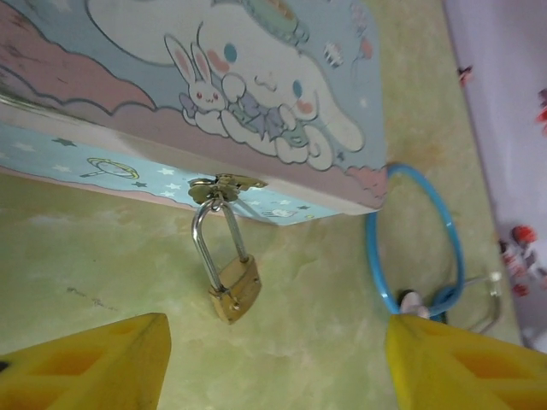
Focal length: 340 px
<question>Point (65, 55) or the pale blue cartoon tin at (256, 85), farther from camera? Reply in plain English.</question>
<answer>Of point (65, 55) and the pale blue cartoon tin at (256, 85), the more distant from the viewpoint is the pale blue cartoon tin at (256, 85).</answer>
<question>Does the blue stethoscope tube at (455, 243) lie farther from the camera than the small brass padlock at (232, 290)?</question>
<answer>Yes.</answer>
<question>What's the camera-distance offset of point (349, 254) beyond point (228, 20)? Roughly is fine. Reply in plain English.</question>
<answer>The front-to-back separation from point (228, 20) back to point (349, 254) is 14 centimetres.</answer>
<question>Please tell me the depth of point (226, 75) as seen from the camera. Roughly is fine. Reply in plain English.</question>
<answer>The camera sees point (226, 75) at a depth of 12 centimetres.</answer>
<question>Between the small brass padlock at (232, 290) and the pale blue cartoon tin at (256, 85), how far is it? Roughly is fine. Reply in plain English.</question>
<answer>The distance from the pale blue cartoon tin at (256, 85) to the small brass padlock at (232, 290) is 10 centimetres.</answer>
